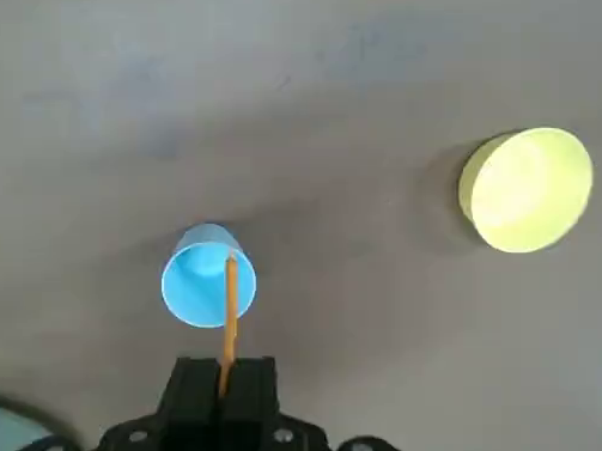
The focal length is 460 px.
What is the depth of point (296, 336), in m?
0.495
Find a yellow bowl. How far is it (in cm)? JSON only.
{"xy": [528, 180], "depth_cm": 46.4}
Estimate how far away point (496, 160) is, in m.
0.453
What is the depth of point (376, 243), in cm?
47.0
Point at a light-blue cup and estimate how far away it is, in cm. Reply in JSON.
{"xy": [195, 269], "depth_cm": 44.6}
